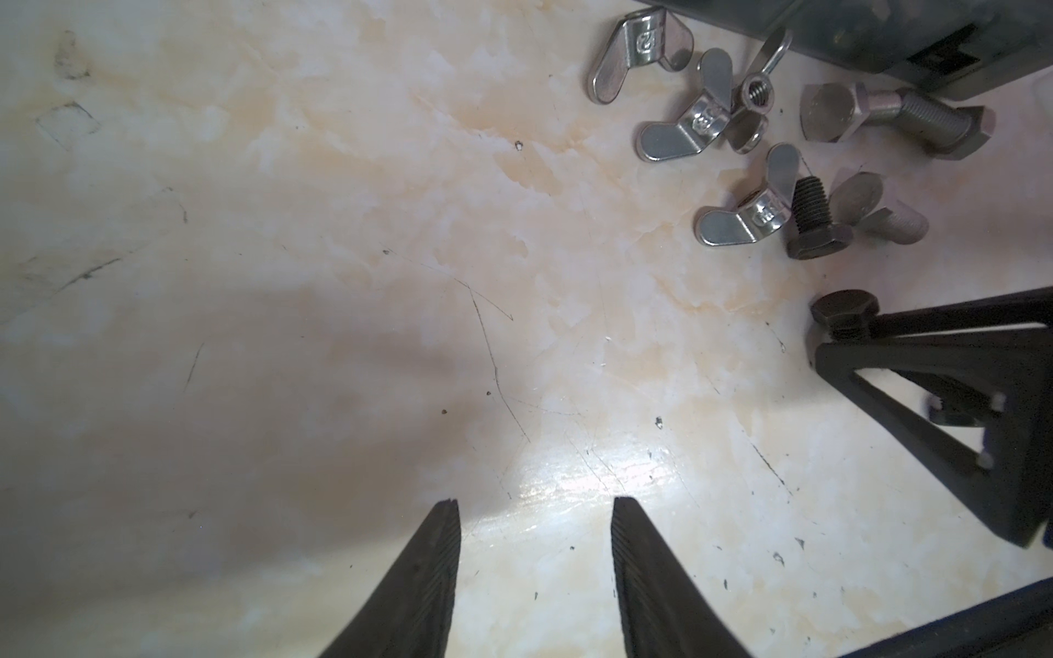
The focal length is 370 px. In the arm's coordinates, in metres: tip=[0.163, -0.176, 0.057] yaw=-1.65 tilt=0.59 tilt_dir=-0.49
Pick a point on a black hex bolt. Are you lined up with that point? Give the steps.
Black hex bolt: pixel (846, 309)
Spot straight below the gripper: (496, 467)
Gap right in the image ≈ 0.166 m
Gap up in the image ≈ 0.059 m
Image right, in the arm's axes = (cos(yaw), sin(yaw)) = (cos(-1.65), sin(-1.65)) = (-0.079, -0.997)
Image up, in the arm's axes = (-sin(yaw), cos(yaw)) = (0.997, -0.079)
Move = gap right × image right + gap up × image up = 0.166 × (-0.079, -0.997) + 0.059 × (0.997, -0.079) = (0.046, -0.170) m
Goal = tip + move = (0.163, -0.176) + (0.046, -0.170) = (0.209, -0.346) m
Distance to move = √(0.046² + (-0.170)²) = 0.176 m
Lined up (within 0.02 m)? 0.176 ≥ 0.02, so no
